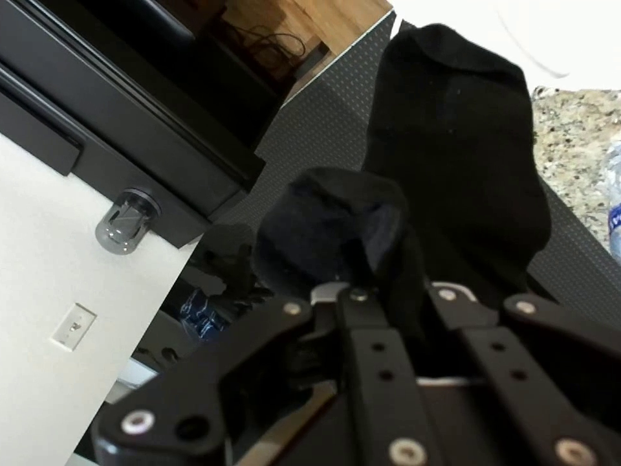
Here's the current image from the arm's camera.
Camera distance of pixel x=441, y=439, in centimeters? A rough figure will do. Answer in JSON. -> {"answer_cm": 8}
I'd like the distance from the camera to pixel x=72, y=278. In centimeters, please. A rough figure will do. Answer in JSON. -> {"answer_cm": 130}
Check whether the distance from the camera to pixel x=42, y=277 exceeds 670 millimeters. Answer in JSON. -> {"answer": true}
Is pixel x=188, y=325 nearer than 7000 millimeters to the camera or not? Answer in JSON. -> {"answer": true}
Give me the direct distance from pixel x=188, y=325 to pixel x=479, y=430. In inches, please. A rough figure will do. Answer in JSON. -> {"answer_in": 114}
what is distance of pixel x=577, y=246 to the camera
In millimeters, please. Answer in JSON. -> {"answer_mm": 1880}
